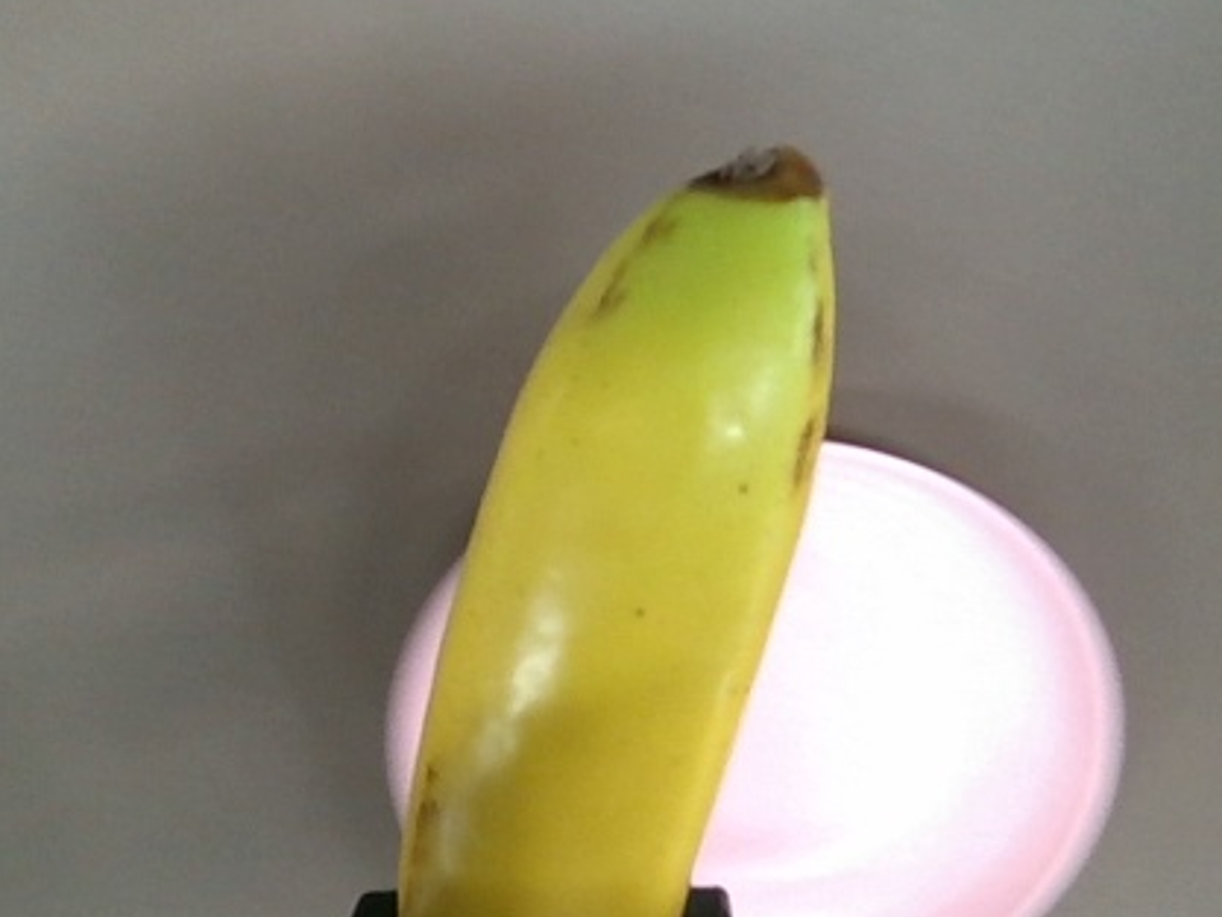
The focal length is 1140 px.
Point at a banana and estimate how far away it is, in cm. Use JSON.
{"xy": [640, 522], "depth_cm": 11.7}
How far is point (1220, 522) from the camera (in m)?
0.308
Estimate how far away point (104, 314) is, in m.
0.294
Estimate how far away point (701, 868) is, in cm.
35.6
